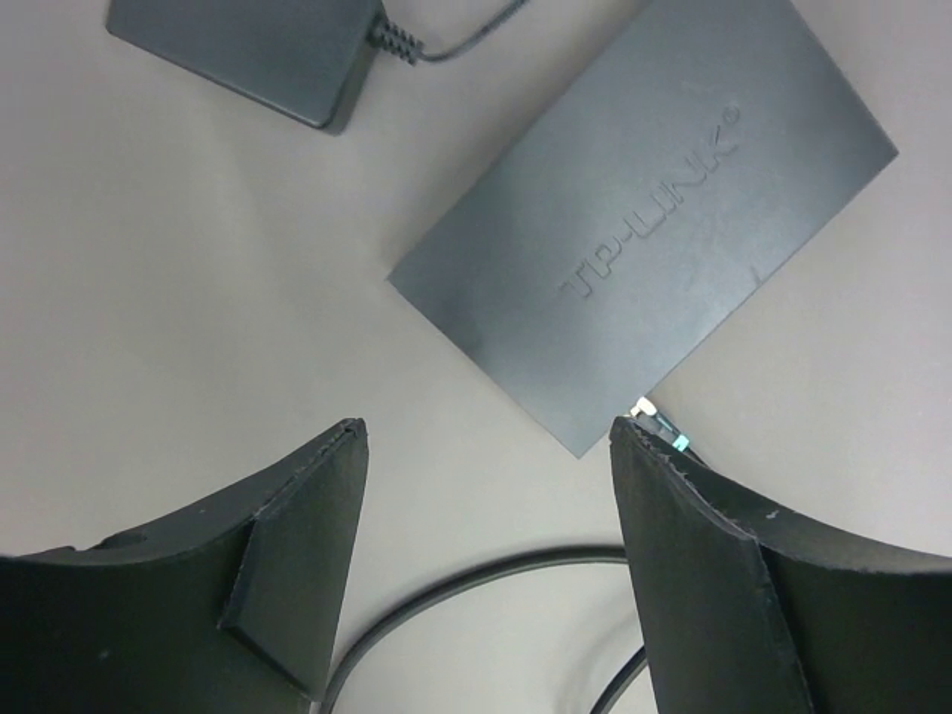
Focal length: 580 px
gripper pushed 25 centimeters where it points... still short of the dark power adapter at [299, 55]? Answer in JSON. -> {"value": false}
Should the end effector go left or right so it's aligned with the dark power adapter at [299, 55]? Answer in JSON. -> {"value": "left"}
